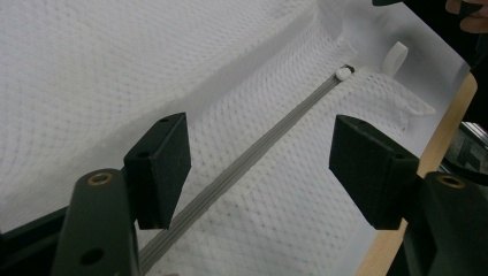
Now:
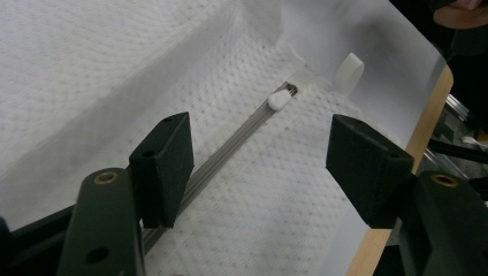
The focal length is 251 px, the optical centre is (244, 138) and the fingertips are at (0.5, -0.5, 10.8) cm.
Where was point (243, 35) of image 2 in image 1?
[316, 30]
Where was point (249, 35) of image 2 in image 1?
[319, 30]
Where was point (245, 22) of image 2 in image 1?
[318, 21]
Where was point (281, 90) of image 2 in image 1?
[343, 68]
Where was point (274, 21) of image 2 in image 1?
[338, 21]
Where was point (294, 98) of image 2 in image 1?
[352, 75]
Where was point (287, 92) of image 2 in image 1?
[348, 69]
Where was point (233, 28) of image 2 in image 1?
[310, 24]
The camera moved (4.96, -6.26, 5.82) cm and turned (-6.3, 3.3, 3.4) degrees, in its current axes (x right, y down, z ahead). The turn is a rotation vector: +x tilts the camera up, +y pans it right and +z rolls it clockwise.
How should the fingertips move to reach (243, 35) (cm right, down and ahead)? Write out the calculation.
Same point in image 1: (316, 30)
Lens distortion: small
Corrected for the turn = (316, 30) rotated by (6.3, -3.3, -3.4) degrees = (297, -7)
Disparity in x = 297 − 243 = 54 px
Pixels from centre = 297 − 244 = 53 px
Depth = (focal length × move right − pixels from centre × move ahead) ÷ disparity = (251 × 4.96 − 53 × 5.82) ÷ 54 = (1244.96 − 308.46) ÷ 54 = 936.5 ÷ 54 = 17.3 cm
Right of the camera = (x − centre x) × depth ÷ focal length = (243 − 244) × 17.3 ÷ 251 = -0.1 cm
Down from the camera = (y − centre y) × depth ÷ focal length = (35 − 138) × 17.3 ÷ 251 = -7.1 cm
Offset = (right, down, depth) − fingertips = (-0.1, -7.1, 17.3) − (0.5, -0.5, 10.8) = (-0.6, -6.6, 6.5) cm
Would closing now pinch that exact spot? no
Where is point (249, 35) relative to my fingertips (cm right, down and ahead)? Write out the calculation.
Same point in image 1: (319, 30)
Lens distortion: small
Corrected for the turn = (319, 30) rotated by (6.3, -3.3, -3.4) degrees = (300, -7)
Disparity in x = 300 − 249 = 51 px
Pixels from centre = 300 − 244 = 56 px
Depth = (focal length × move right − pixels from centre × move ahead) ÷ disparity = (251 × 4.96 − 56 × 5.82) ÷ 51 = (1244.96 − 325.92) ÷ 51 = 919.04 ÷ 51 = 18.0 cm
Right of the camera = (x − centre x) × depth ÷ focal length = (249 − 244) × 18.0 ÷ 251 = 0.4 cm
Down from the camera = (y − centre y) × depth ÷ focal length = (35 − 138) × 18.0 ÷ 251 = -7.4 cm
Offset = (right, down, depth) − fingertips = (0.4, -7.4, 18.0) − (0.5, -0.5, 10.8) = (-0.1, -6.9, 7.2) cm
Would closing now pinch that exact spot? no
